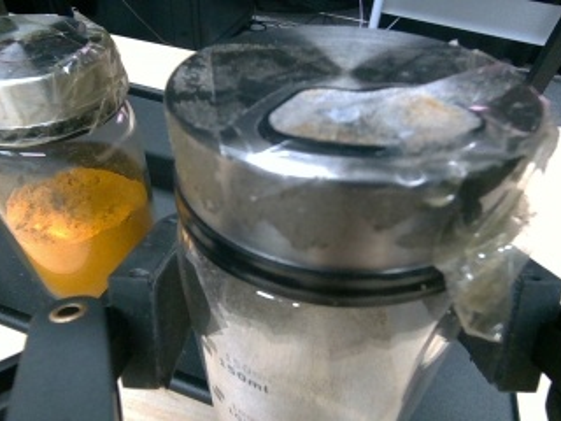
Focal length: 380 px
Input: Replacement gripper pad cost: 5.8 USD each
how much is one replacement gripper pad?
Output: 5.8 USD
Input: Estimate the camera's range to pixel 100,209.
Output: 14 centimeters.
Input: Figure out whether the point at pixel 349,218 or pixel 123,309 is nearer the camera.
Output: The point at pixel 349,218.
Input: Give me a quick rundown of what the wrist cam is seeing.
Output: A clear container with a shiny metal lid and pale powder inside sits between the dark gripper fingers. Another metal-lidded container with orange-yellow powder is to its left, and both have clear plastic wrap or tape on their lids. They're on a dark surface, with cables and darker clutter in the background.
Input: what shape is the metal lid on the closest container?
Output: Round, like a short cylinder
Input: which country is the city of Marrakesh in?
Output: Morocco
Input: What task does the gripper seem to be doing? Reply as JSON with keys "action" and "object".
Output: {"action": "grasping or releasing", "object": "metal-lidded jar of pale powder"}
